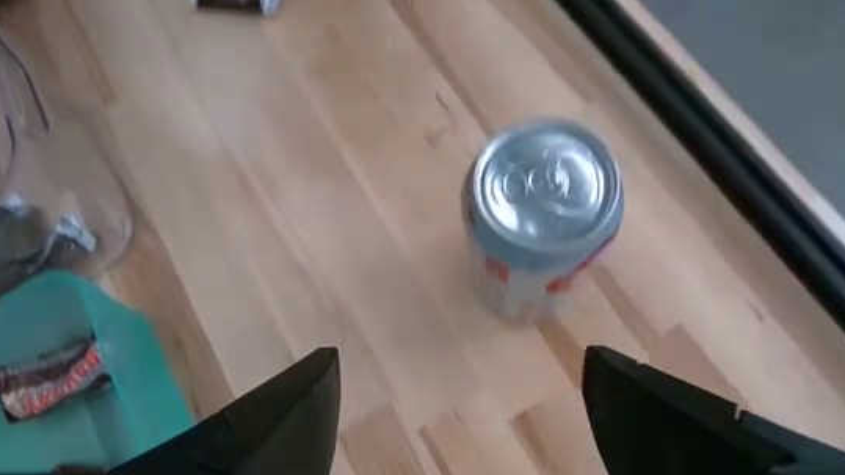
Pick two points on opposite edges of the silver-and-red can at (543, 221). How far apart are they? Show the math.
Physical size: about 5.8 cm
Edges: (476, 162), (590, 262)
Apparent size = sqrt((590 - 476)^2 + (262 - 162)^2) = 152 px
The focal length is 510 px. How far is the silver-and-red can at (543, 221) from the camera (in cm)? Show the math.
Depth = focal length * physical size / apparent size = 510 * 5.8 / 152 = 19.5 cm
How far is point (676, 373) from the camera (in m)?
0.284
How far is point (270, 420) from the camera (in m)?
0.071
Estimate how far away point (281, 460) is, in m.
0.072
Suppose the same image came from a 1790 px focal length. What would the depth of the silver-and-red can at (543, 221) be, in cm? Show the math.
Depth = focal length * physical size / apparent size = 1790 * 5.8 / 152 = 68.3 cm
